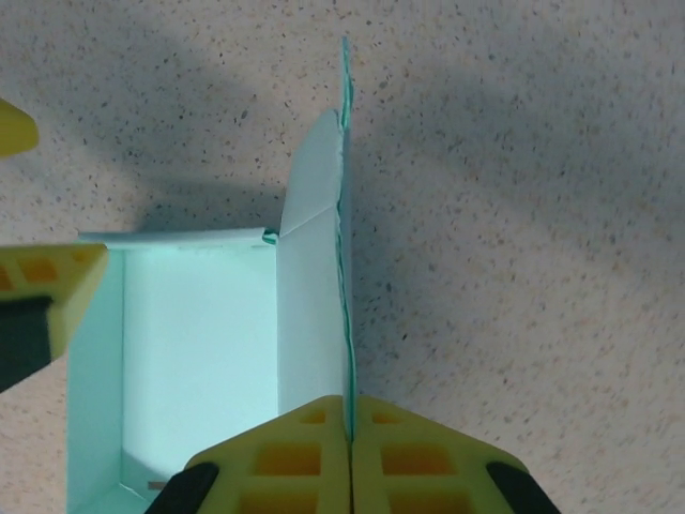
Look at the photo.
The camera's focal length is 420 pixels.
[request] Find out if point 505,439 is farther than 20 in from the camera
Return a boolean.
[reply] False
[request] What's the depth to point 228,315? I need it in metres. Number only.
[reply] 0.247
